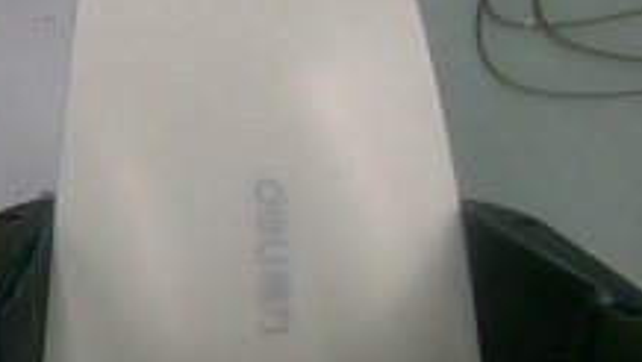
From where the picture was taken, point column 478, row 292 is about 9.4 centimetres away.
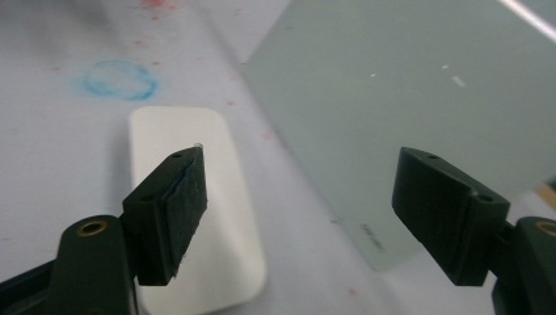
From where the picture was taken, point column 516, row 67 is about 15.0 centimetres away.
